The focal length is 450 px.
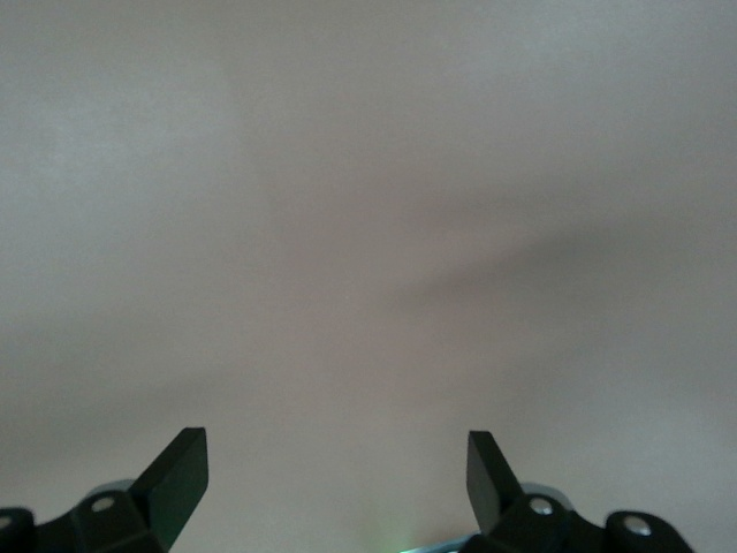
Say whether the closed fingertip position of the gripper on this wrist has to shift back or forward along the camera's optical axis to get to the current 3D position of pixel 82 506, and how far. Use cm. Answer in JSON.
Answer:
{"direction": "back", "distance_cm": 6.2}

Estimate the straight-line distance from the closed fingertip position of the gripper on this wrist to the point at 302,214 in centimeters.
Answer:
32.7

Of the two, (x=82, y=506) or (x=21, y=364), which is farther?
(x=21, y=364)

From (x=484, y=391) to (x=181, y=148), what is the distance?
42.7cm

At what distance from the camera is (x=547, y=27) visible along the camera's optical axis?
43.1 centimetres

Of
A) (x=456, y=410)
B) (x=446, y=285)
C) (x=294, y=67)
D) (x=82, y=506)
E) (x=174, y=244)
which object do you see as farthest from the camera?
(x=456, y=410)

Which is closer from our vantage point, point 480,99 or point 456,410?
point 480,99

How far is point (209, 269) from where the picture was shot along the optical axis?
46.7cm

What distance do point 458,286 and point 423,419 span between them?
0.172 meters

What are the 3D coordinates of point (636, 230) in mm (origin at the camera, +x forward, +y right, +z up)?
(496, 297, 53)

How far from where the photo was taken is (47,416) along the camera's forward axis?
49.6cm

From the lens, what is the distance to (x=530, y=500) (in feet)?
0.350

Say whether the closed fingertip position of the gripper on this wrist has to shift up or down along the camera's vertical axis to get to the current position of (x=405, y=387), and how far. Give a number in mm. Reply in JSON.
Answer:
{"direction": "down", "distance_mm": 69}

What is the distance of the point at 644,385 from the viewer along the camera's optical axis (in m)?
0.552

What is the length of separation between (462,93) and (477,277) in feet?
0.629

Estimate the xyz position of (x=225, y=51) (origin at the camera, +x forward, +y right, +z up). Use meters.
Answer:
(0.412, -0.136, 0.212)

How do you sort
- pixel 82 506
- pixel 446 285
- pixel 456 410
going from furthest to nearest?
pixel 456 410, pixel 446 285, pixel 82 506

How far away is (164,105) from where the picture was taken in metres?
0.420

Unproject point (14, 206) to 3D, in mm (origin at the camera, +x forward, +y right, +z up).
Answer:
(433, -350, 70)

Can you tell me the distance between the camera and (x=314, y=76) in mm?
425

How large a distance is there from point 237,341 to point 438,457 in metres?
0.286

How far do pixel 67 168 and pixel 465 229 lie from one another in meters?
0.403

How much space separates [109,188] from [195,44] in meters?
0.162

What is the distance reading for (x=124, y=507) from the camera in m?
0.105

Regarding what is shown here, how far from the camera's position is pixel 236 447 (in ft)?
1.731

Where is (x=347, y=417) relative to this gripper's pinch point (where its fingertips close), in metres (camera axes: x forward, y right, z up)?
(0.365, -0.018, -0.106)
